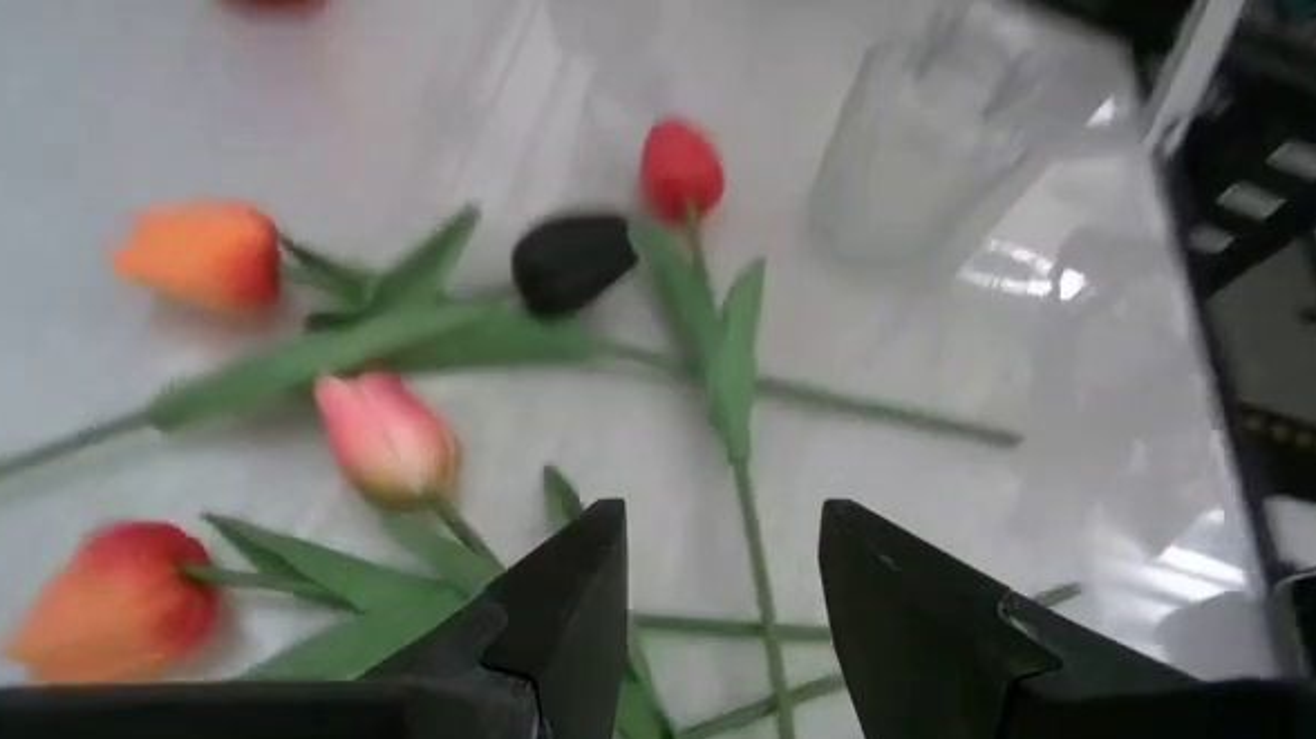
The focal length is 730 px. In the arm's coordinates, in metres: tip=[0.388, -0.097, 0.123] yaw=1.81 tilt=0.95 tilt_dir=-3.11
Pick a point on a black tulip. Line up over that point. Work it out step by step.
Black tulip: at (574, 256)
Where the gripper would land: (580, 694)
Offset right in the picture ≈ -0.017 m
Offset up in the picture ≈ 0.134 m
Picture right, in the arm's axes = (cos(yaw), sin(yaw)) = (cos(1.81), sin(1.81)) = (-0.237, 0.972)
Picture up, in the arm's axes = (-sin(yaw), cos(yaw)) = (-0.972, -0.237)
Move = offset right · picture right + offset up · picture up = -0.017 · (-0.237, 0.972) + 0.134 · (-0.972, -0.237) = (-0.126, -0.048) m
New position = tip + move = (0.388, -0.097) + (-0.126, -0.048) = (0.262, -0.145) m
Distance to move = √((-0.126)² + (-0.048)²) = 0.135 m
Already lined up (within 0.02 m)? 0.135 ≥ 0.02, so no
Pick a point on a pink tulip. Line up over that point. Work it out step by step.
Pink tulip: at (390, 437)
Where the gripper would land: (580, 694)
Offset right in the picture ≈ -0.062 m
Offset up in the picture ≈ 0.058 m
Picture right, in the arm's axes = (cos(yaw), sin(yaw)) = (cos(1.81), sin(1.81)) = (-0.237, 0.972)
Picture up, in the arm's axes = (-sin(yaw), cos(yaw)) = (-0.972, -0.237)
Move = offset right · picture right + offset up · picture up = -0.062 · (-0.237, 0.972) + 0.058 · (-0.972, -0.237) = (-0.042, -0.074) m
New position = tip + move = (0.388, -0.097) + (-0.042, -0.074) = (0.346, -0.171) m
Distance to move = √((-0.042)² + (-0.074)²) = 0.085 m
Already lined up (within 0.02 m)? 0.085 ≥ 0.02, so no
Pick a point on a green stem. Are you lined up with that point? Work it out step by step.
Green stem: at (7, 466)
Where the gripper would land: (580, 694)
Offset right in the picture ≈ -0.163 m
Offset up in the picture ≈ 0.050 m
Picture right, in the arm's axes = (cos(yaw), sin(yaw)) = (cos(1.81), sin(1.81)) = (-0.237, 0.972)
Picture up, in the arm's axes = (-sin(yaw), cos(yaw)) = (-0.972, -0.237)
Move = offset right · picture right + offset up · picture up = -0.163 · (-0.237, 0.972) + 0.050 · (-0.972, -0.237) = (-0.010, -0.170) m
New position = tip + move = (0.388, -0.097) + (-0.010, -0.170) = (0.378, -0.267) m
Distance to move = √((-0.010)² + (-0.170)²) = 0.170 m
Lined up (within 0.02 m)? 0.170 ≥ 0.02, so no
